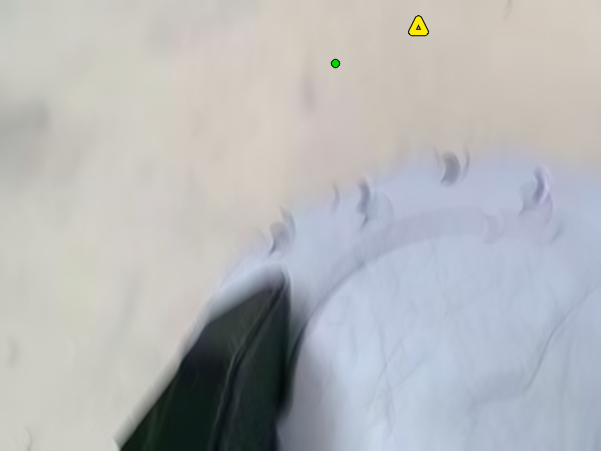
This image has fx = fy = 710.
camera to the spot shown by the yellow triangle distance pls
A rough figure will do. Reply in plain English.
The distance from the camera to the spot shown by the yellow triangle is 20cm.
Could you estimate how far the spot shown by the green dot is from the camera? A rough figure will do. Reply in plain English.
The estimated depth of the spot shown by the green dot from the camera is 20cm.
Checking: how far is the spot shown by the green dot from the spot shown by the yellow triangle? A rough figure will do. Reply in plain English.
The distance from the spot shown by the green dot to the spot shown by the yellow triangle is 3cm.
